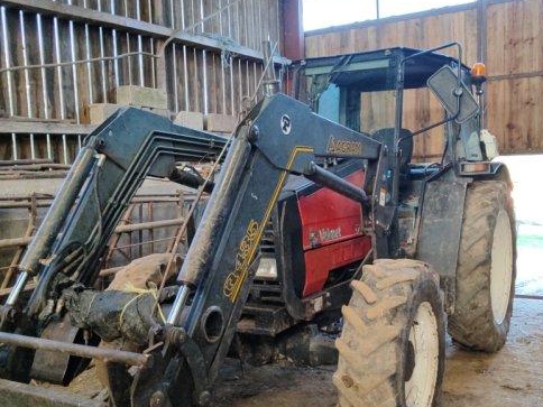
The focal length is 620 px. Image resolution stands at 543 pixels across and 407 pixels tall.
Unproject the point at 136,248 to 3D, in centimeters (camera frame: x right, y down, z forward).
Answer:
(-141, 47, 655)

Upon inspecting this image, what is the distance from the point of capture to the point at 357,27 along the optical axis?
9317 mm

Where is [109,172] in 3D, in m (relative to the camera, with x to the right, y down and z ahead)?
(-0.88, -0.17, 3.45)

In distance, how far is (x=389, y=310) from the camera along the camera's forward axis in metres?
3.02

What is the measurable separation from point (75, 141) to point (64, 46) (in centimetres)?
98

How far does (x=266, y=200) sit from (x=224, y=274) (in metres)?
0.45

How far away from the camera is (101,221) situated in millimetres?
3433

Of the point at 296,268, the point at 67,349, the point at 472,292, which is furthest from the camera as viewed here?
the point at 472,292

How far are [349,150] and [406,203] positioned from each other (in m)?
1.43

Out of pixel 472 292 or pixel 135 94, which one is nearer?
pixel 472 292

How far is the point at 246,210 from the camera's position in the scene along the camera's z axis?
3051 mm

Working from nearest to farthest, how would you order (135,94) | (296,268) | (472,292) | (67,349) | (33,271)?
1. (67,349)
2. (33,271)
3. (296,268)
4. (472,292)
5. (135,94)

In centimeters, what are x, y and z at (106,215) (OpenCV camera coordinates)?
(-91, 7, 347)

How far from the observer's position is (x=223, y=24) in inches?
337

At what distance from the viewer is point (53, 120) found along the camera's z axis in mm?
6209

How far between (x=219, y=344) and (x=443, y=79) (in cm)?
297

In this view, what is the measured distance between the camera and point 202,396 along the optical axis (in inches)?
110

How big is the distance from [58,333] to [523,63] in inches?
276

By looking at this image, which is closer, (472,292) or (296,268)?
(296,268)

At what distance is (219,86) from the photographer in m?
8.52

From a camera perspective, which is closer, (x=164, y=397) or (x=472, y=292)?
(x=164, y=397)

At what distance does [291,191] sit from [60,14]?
12.3ft

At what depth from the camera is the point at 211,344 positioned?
9.50 feet
